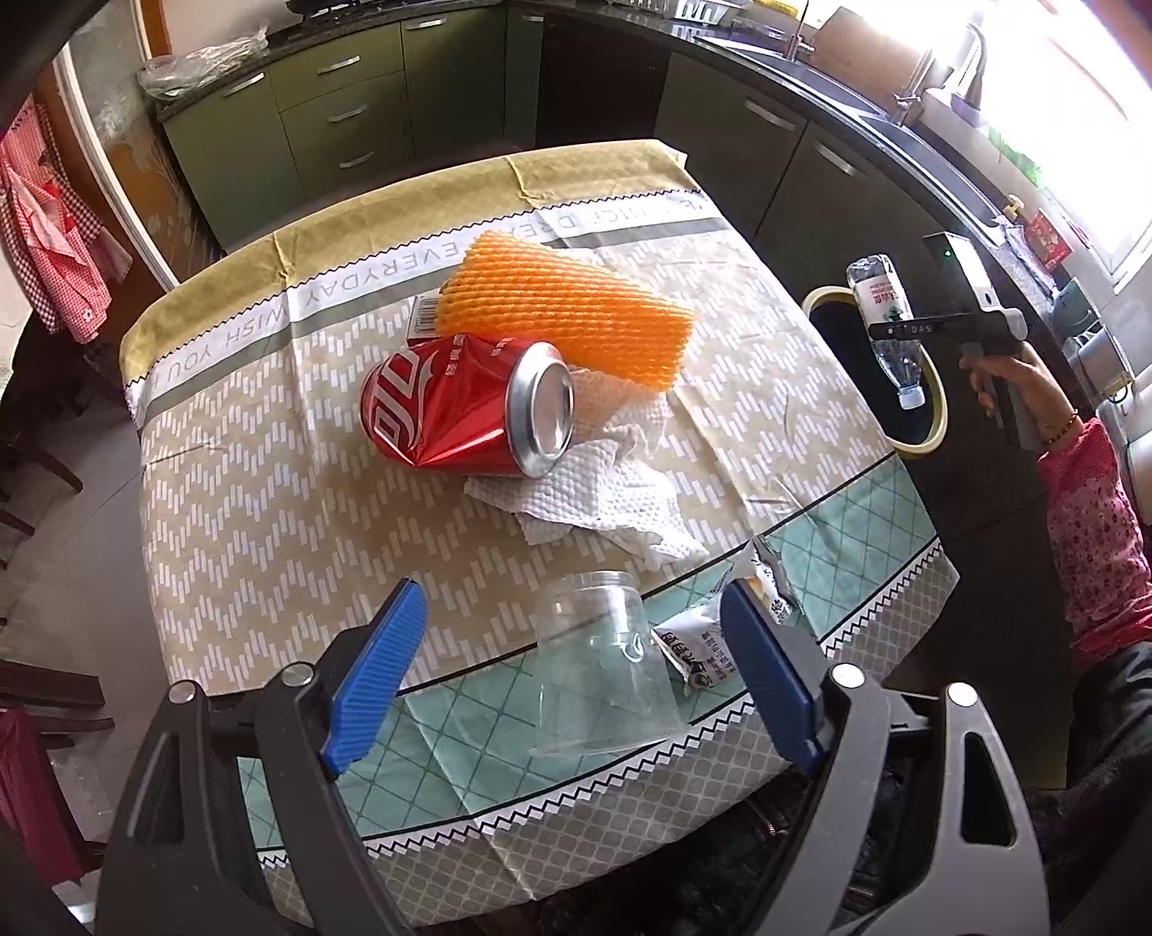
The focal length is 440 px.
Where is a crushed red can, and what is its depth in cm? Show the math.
Position in the image: (466, 404)
Endpoints: (462, 473), (472, 335)
Apparent size = sqrt((472 - 462)**2 + (473 - 335)**2) = 138 px
Physical size ~ 7.0 cm
Depth = focal length * physical size / apparent size = 440 * 7.0 / 138 = 22.3 cm
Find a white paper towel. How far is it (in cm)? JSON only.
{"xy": [602, 485], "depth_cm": 22.2}
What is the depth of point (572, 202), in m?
0.373
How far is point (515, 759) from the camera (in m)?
0.205
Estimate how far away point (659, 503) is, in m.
0.228
